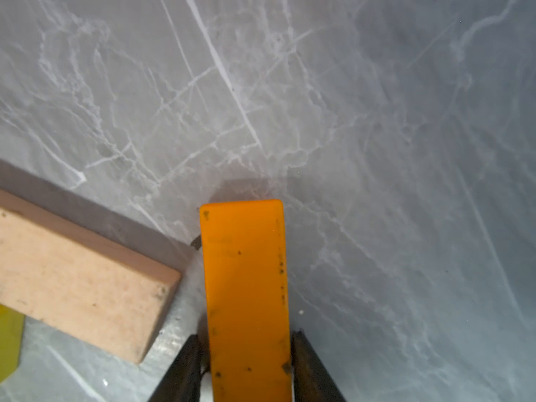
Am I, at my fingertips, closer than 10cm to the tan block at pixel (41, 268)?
Yes
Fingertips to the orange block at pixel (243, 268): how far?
The fingertips are 35mm from the orange block at pixel (243, 268).
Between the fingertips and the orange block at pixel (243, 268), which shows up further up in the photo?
The orange block at pixel (243, 268) is further up in the photo.
